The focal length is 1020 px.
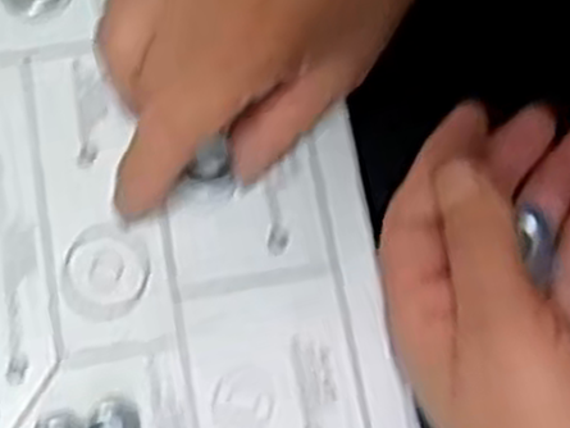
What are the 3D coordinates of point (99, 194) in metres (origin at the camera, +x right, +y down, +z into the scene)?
(-0.068, -0.007, 0.370)

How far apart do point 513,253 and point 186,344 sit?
12.4cm

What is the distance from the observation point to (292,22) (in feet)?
0.994

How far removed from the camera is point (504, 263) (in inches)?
11.10

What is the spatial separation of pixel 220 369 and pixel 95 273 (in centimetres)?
5.7

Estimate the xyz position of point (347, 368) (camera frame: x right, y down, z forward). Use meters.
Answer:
(0.021, 0.053, 0.354)

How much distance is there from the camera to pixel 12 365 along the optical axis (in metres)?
0.349

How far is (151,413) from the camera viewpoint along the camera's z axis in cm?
34.8

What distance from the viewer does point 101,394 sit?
1.149 feet

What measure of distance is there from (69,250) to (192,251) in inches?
1.76

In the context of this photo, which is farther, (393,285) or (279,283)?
(279,283)

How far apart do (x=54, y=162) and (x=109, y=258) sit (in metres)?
0.043

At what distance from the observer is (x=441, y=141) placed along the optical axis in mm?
323

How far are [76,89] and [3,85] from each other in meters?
0.029

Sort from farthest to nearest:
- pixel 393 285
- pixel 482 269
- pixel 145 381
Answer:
pixel 145 381 → pixel 393 285 → pixel 482 269

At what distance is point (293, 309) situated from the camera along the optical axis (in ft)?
1.179

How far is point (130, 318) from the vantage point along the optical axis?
14.06 inches

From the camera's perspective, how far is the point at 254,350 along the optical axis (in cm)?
35.5

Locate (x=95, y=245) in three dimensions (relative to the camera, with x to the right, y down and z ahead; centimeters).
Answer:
(-6.8, 1.1, 36.4)

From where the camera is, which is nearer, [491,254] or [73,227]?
[491,254]

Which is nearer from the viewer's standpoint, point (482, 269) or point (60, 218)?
point (482, 269)

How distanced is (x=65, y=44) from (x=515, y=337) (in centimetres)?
20.7

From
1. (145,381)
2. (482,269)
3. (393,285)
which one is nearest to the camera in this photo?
(482,269)
